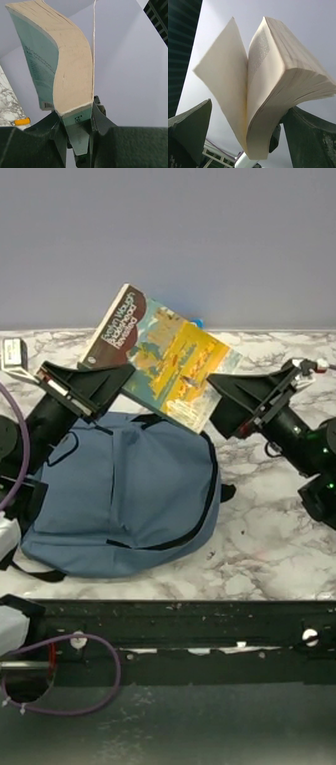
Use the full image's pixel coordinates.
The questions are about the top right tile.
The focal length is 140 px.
The fanned pages at x=278, y=80 are how far from the camera? Answer: About 0.089 m
Q: distance between the point at x=245, y=131 and the fanned pages at x=278, y=80? Answer: About 0.072 m
Estimate the distance between the camera and the point at x=300, y=98. Answer: About 0.104 m
Quick one: depth of the point at x=187, y=117? Answer: About 0.096 m
The point at x=231, y=113 — depth? Answer: About 0.120 m
